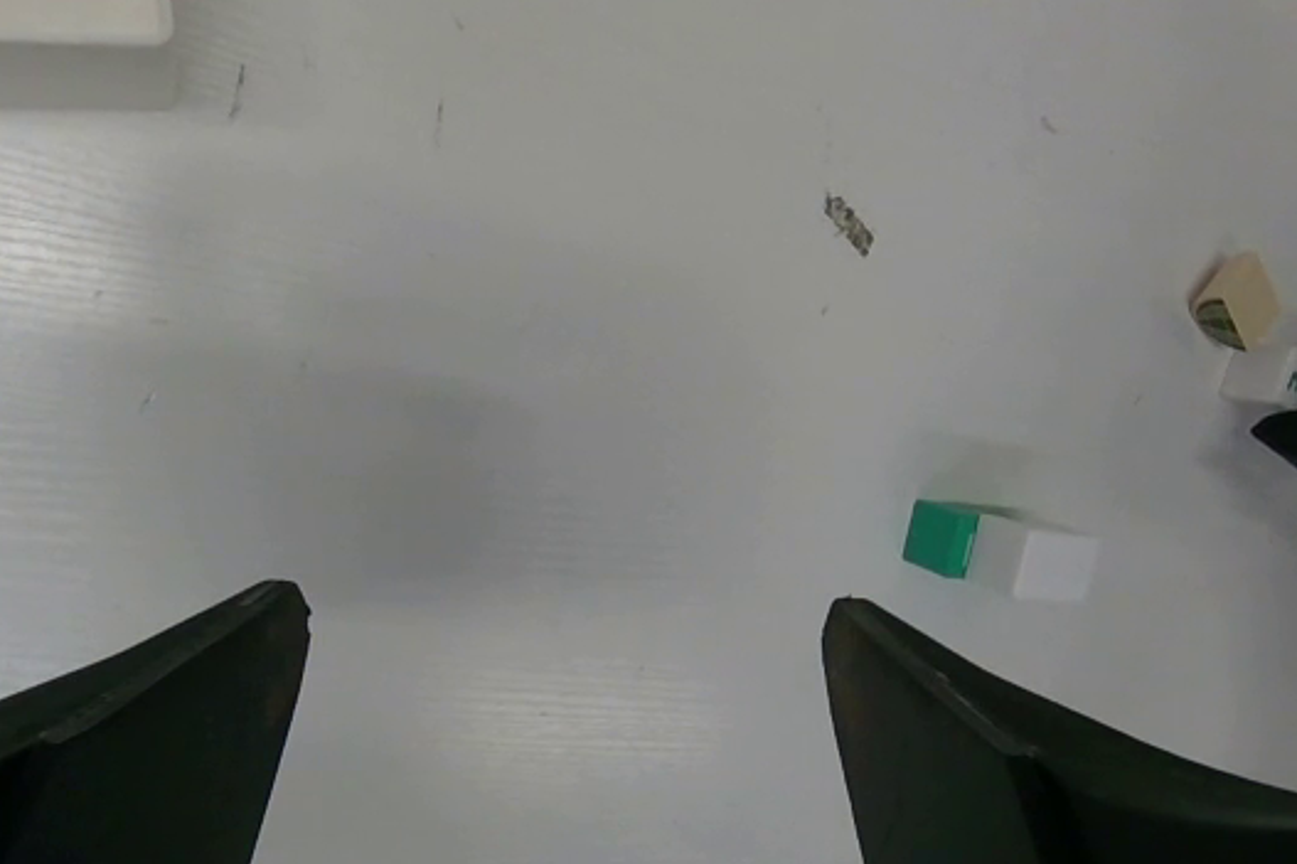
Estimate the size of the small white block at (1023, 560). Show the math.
Actual size ~ 5.2 cm
Edge pixels: (973, 549), (1090, 576)
Size in the image = sqrt((1090 - 973)**2 + (576 - 549)**2) = 120 px
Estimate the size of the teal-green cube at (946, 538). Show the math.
Actual size ~ 3.0 cm
Edge pixels: (908, 530), (973, 545)
Size in the image = sqrt((973 - 908)**2 + (545 - 530)**2) = 67 px
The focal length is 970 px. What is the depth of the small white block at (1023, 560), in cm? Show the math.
Distance = focal length * actual size / size in the image = 970 * 5.2 / 120 = 42.0 cm
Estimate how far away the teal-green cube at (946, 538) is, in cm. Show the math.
Distance = focal length * actual size / size in the image = 970 * 3.0 / 67 = 43.4 cm
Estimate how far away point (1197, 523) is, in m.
0.533
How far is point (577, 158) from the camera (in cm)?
34.8
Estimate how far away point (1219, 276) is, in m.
0.479
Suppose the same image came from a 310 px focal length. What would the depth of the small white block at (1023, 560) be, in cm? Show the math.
Distance = focal length * actual size / size in the image = 310 * 5.2 / 120 = 13.4 cm
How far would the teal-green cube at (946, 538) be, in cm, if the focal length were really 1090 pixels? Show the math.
Distance = focal length * actual size / size in the image = 1090 * 3.0 / 67 = 48.8 cm
